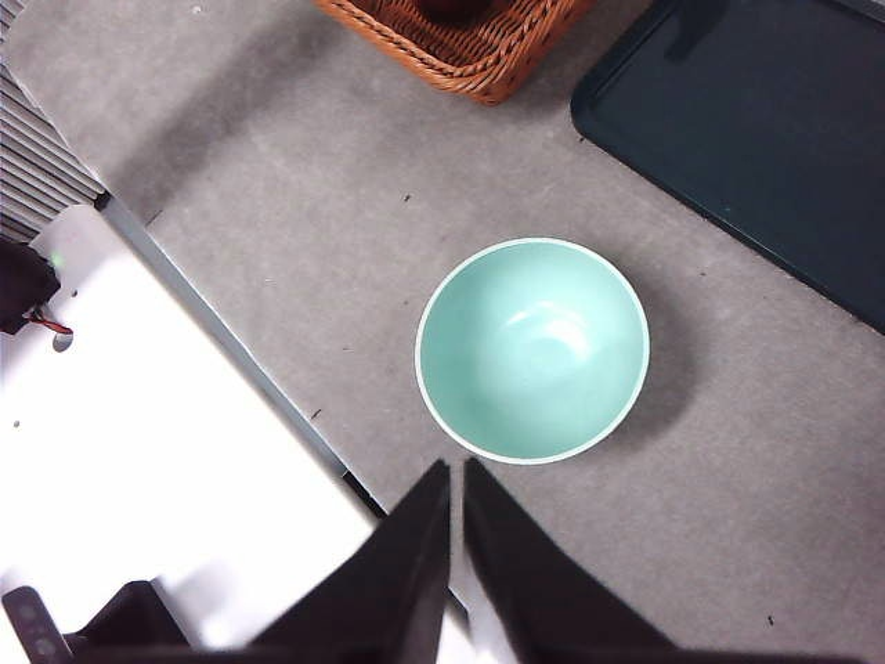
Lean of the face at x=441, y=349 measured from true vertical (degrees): 15 degrees
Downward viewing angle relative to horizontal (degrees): 65 degrees
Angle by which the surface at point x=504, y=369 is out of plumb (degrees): 74 degrees
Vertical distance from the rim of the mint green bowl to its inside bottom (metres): 0.058 m
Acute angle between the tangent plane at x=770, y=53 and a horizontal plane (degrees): 2 degrees
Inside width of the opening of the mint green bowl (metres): 0.110 m
